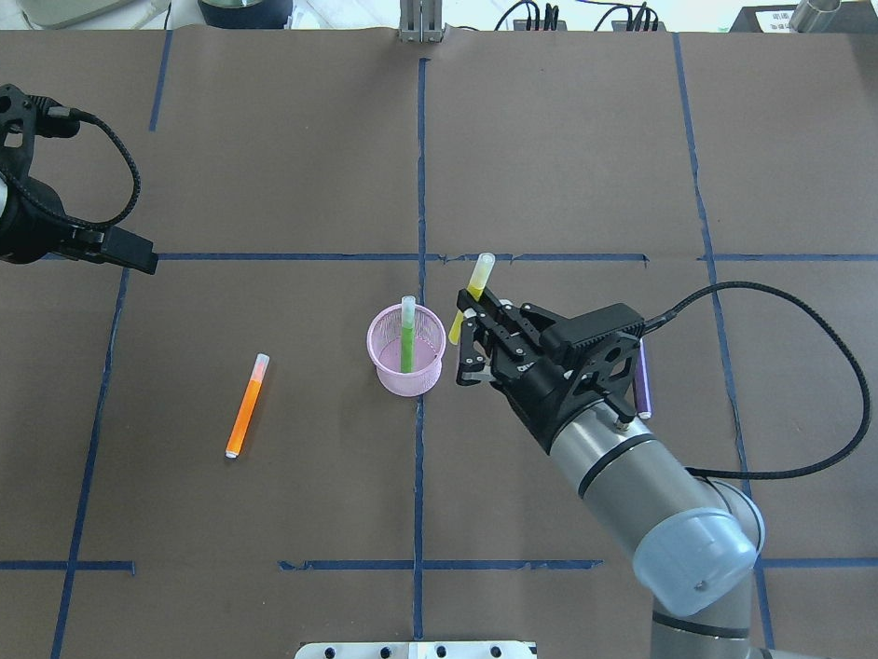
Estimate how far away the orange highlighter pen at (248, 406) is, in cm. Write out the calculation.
Physical size ≈ 13.7 cm
Endpoints: (230, 459), (265, 353)
Apparent size = √((265 − 230)² + (459 − 353)²) = 112 px
Focal length ≈ 650 px
Depth = focal length × physical size / apparent size = 650 × 13.7 / 112 = 79.5 cm
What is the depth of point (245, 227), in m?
0.912
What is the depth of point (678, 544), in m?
0.437
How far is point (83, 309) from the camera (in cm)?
86.2
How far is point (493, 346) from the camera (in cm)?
58.8
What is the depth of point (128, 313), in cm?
86.0
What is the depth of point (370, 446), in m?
0.804
